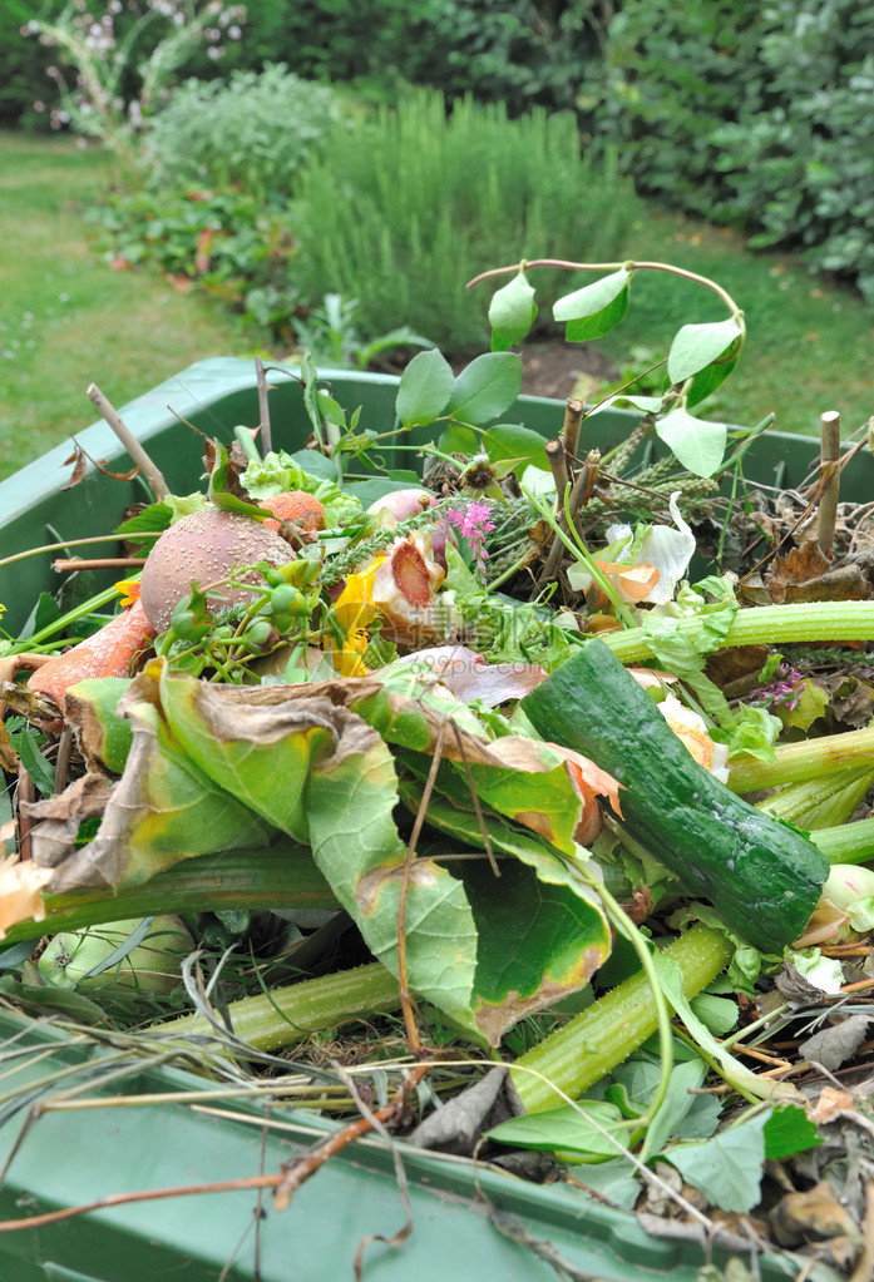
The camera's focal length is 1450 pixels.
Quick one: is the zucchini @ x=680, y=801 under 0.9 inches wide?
No.
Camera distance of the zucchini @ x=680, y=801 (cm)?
61
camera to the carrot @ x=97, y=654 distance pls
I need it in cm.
68
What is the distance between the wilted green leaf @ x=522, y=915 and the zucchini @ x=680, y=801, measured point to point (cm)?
9
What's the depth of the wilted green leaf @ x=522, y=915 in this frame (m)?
0.58
